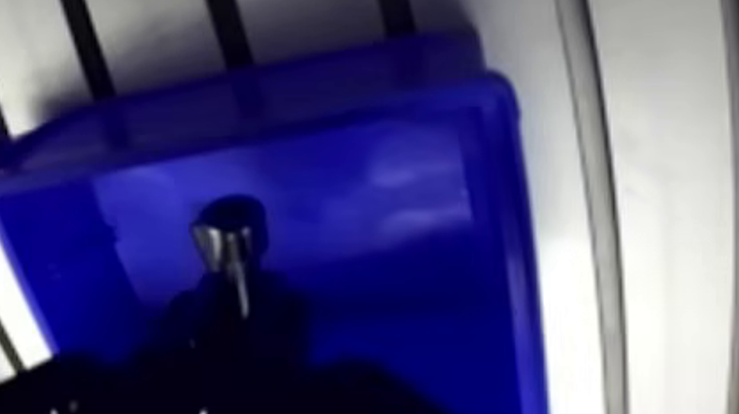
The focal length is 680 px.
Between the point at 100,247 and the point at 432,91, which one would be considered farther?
the point at 100,247

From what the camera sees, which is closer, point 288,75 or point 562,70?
point 288,75

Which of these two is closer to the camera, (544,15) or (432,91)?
(432,91)

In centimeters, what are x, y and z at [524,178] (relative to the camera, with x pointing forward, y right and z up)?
(12.6, 2.9, 0.5)

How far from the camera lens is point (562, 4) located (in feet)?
0.621

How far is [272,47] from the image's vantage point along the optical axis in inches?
7.83

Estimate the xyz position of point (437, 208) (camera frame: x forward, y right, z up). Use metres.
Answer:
(0.213, 0.021, -0.001)

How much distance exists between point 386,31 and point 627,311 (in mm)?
123

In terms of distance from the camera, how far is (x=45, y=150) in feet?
0.519

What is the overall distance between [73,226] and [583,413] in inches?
7.76

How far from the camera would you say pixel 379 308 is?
8.94 inches

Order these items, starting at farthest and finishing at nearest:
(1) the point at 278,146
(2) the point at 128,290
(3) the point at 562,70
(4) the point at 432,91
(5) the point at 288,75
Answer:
(2) the point at 128,290, (1) the point at 278,146, (3) the point at 562,70, (5) the point at 288,75, (4) the point at 432,91

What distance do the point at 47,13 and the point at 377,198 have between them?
4.98 inches

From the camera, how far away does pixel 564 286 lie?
21.9 centimetres

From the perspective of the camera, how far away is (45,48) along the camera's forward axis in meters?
0.208

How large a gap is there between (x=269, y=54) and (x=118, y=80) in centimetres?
5.3

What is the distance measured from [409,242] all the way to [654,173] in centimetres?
8.1

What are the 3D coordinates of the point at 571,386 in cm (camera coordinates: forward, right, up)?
(23.5, 7.4, -6.5)

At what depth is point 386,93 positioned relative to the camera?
12.7 centimetres

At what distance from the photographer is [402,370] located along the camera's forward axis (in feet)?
0.665

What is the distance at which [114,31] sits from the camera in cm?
20.2

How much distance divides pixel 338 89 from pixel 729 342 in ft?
0.570

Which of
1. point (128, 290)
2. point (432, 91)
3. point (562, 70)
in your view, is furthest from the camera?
point (128, 290)
